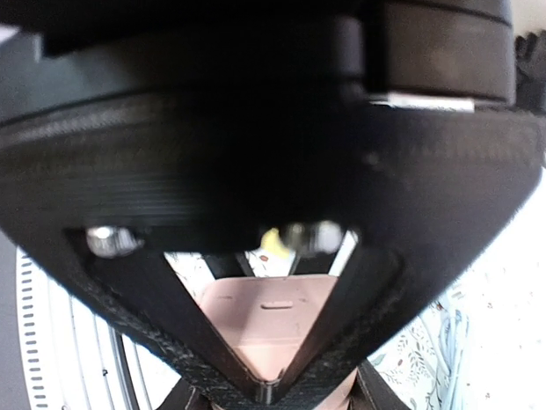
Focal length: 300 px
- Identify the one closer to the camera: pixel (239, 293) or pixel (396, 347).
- pixel (239, 293)
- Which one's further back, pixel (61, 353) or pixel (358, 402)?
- pixel (61, 353)
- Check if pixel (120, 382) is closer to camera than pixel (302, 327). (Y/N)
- N
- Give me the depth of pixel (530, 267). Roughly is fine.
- 415 millimetres
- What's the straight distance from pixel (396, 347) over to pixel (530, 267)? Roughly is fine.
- 353 millimetres
